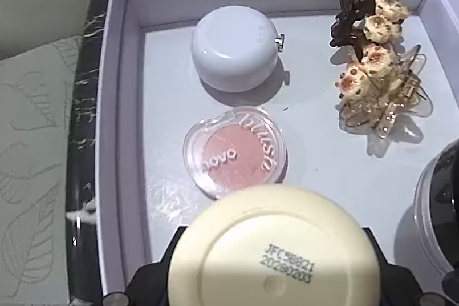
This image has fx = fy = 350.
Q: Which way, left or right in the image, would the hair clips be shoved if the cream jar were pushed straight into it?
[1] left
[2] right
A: 2
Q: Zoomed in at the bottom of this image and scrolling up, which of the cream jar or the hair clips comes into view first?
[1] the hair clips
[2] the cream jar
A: 2
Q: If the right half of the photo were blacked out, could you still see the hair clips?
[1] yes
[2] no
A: 2
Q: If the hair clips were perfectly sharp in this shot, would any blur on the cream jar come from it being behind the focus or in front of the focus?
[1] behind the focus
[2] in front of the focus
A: 2
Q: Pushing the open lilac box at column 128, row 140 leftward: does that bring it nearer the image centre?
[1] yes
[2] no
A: 2
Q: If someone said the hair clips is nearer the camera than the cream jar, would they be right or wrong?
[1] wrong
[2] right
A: 1
